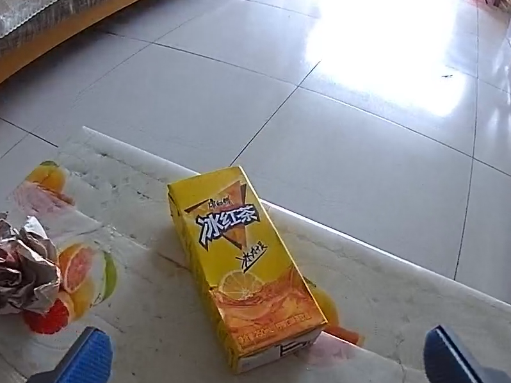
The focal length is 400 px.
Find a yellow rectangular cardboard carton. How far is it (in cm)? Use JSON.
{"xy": [262, 307], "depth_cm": 21.8}
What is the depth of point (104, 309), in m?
0.243
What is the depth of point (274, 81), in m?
1.214
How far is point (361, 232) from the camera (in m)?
0.869
